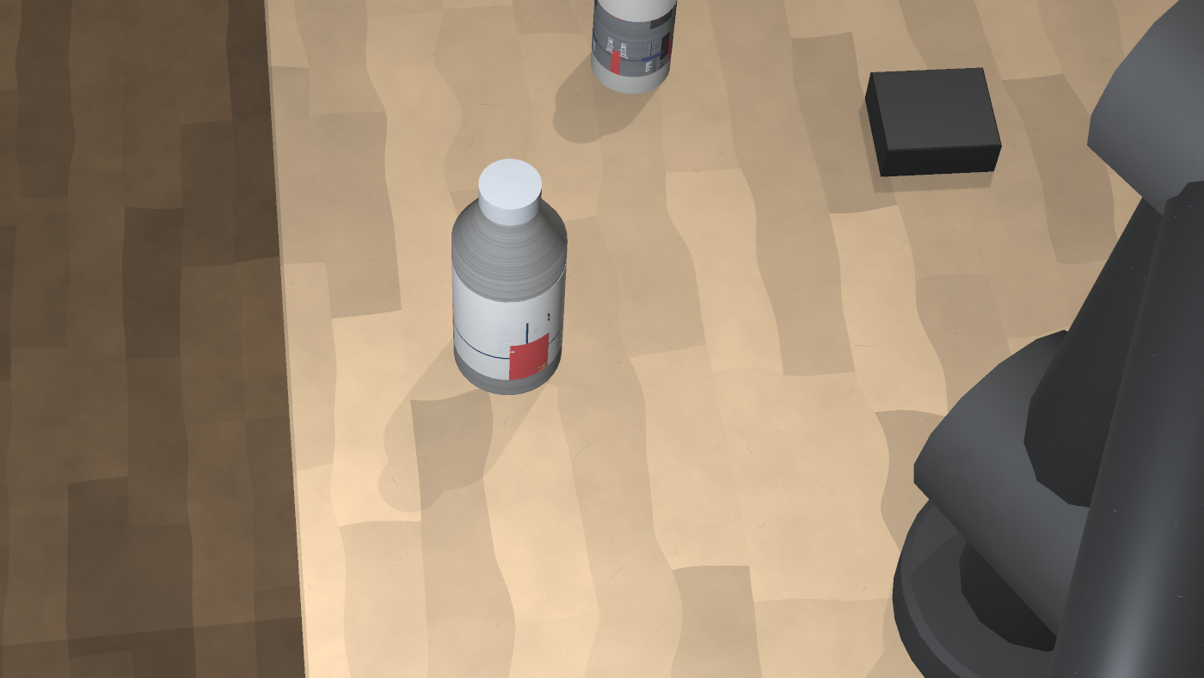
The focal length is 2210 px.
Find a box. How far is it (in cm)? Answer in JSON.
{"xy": [932, 122], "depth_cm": 122.9}
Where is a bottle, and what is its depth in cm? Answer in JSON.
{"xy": [508, 282], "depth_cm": 106.4}
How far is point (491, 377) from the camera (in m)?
1.136
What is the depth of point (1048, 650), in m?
1.042
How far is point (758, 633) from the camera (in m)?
1.080
